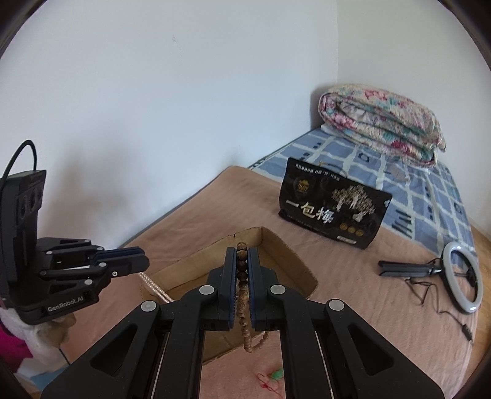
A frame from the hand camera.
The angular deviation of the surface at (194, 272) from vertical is 13 deg.
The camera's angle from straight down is 51 deg.
